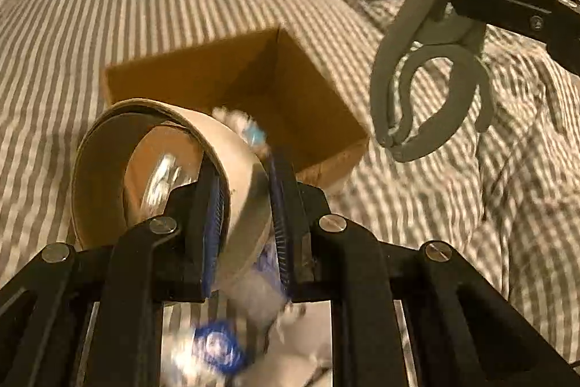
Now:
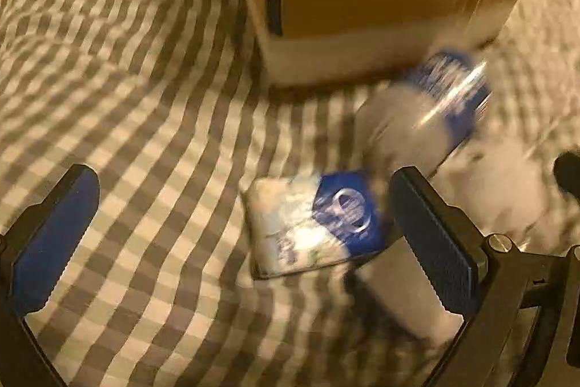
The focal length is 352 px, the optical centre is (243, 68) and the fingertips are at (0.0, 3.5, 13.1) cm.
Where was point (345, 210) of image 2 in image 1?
[215, 347]
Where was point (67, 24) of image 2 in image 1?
out of view
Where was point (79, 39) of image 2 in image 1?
[1, 227]
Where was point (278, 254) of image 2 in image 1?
[175, 381]
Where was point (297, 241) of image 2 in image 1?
[186, 372]
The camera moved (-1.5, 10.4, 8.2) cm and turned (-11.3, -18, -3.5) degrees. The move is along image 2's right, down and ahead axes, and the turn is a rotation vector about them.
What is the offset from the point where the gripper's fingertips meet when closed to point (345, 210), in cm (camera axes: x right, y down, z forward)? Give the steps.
In image 1: (215, 347)
Lens distortion: too large to triangulate
Depth by eye ≈ 17.5 cm
Right of the camera ≈ 5.6 cm
Down from the camera ≈ 7.7 cm
From the fingertips = (right, down, depth) − fingertips = (5.6, 7.7, 17.5) − (0.0, 3.5, 13.1) = (5.6, 4.2, 4.4) cm
Between the fingers? no
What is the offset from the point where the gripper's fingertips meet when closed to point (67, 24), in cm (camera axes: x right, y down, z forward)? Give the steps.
In image 1: out of view, so can't triangulate
Depth by eye ≈ 26.5 cm
Right of the camera ≈ -14.6 cm
Down from the camera ≈ -3.6 cm
From the fingertips = (right, down, depth) − fingertips = (-14.6, -3.6, 26.5) − (0.0, 3.5, 13.1) = (-14.6, -7.1, 13.4) cm
Between the fingers? no
